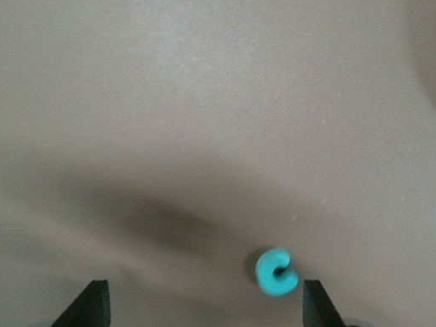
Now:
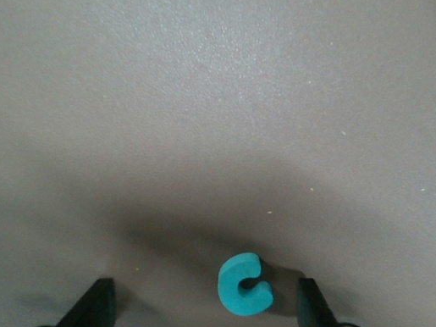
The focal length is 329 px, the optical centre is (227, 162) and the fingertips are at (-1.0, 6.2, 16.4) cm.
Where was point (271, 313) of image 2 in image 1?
[294, 293]
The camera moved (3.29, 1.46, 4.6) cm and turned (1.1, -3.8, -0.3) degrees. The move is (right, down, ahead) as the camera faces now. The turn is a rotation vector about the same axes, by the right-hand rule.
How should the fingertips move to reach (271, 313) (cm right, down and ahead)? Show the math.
Match in image 1: (294, 293)
Lens distortion: small
Without the rotation = (294, 293) rotated by (-1.1, 3.8, 0.3) degrees = (317, 303)
Shift in x = 317 - 271 = 46 px
Pixels from centre = 317 - 227 = 90 px
Depth = (focal length · move right - pixels from centre · move ahead) / shift = (329 · 3.29 - 90 · 4.6) / 46 = (1082.41 - 414) / 46 = 668.41 / 46 = 14.5 cm
Right of the camera = (x - centre x) · depth / focal length = (271 - 227) · 14.5 / 329 = 1.9 cm
Down from the camera = (y - centre y) · depth / focal length = (313 - 162) · 14.5 / 329 = 6.7 cm
From the fingertips = (right, down, depth) - fingertips = (1.9, 6.7, 14.5) - (-1.0, 6.2, 16.4) = (2.9, 0.5, -1.9) cm
Would the fingertips close on that exact spot? maybe
